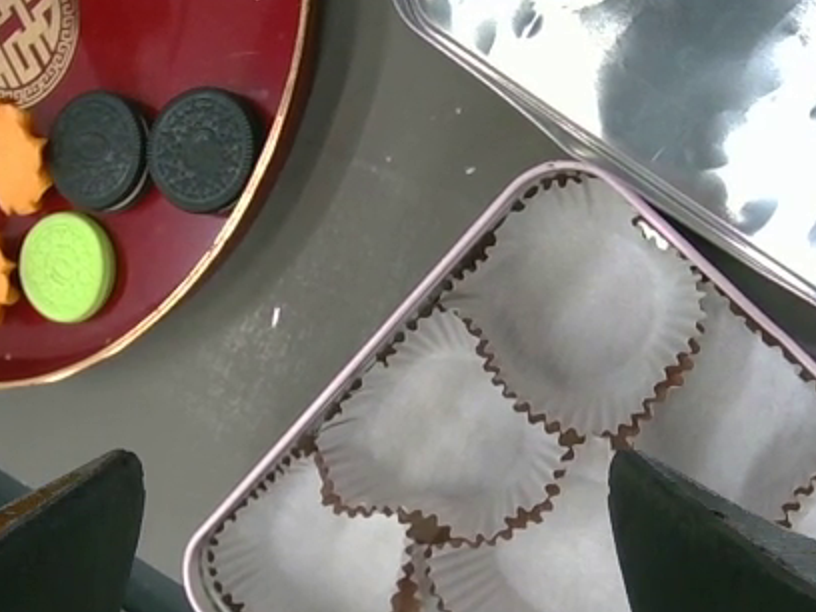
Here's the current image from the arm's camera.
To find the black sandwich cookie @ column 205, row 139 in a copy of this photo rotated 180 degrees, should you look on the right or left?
right
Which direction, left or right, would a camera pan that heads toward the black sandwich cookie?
left
